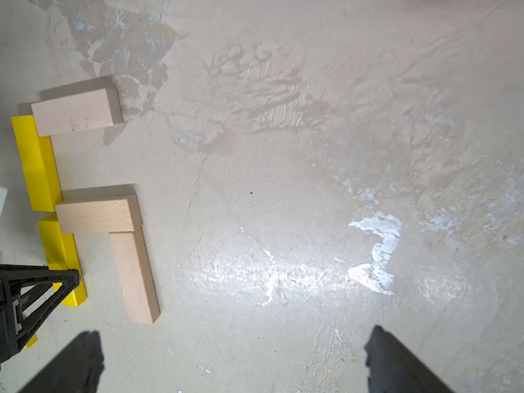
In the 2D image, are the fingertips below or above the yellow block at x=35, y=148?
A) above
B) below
B) below
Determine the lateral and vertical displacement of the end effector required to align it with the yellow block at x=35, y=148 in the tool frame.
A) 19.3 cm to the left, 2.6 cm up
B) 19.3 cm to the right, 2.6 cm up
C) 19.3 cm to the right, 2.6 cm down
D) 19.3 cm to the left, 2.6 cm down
D) 19.3 cm to the left, 2.6 cm down
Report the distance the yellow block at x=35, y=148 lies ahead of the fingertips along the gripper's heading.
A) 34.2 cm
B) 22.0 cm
B) 22.0 cm
